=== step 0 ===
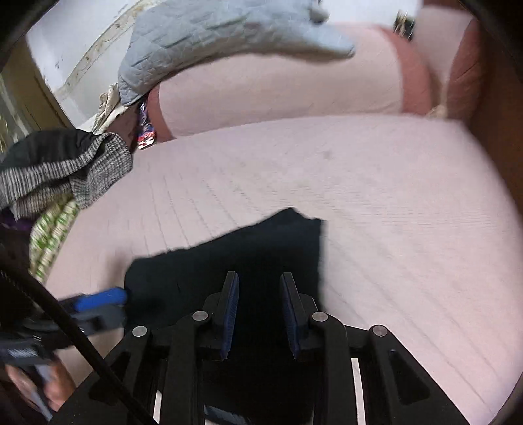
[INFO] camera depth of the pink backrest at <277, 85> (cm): 37.0
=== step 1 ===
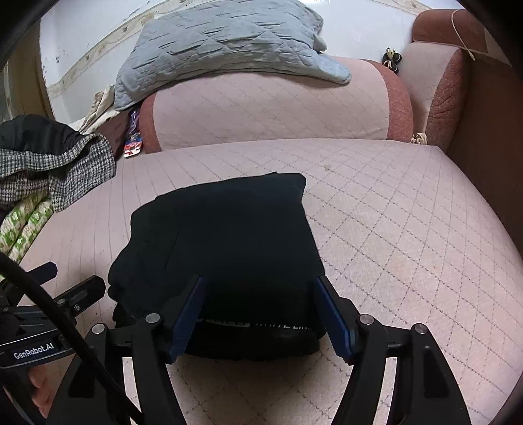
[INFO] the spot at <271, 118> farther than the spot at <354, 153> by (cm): 8.8
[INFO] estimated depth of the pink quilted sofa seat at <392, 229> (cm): 20.4
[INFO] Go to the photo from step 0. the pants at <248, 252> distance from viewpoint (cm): 22.8
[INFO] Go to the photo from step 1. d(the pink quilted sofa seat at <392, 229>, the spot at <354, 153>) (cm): 20.6
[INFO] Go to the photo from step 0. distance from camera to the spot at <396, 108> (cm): 32.6
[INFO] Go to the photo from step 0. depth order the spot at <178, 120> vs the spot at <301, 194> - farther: spot at <178, 120>
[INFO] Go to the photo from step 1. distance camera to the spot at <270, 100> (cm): 41.2
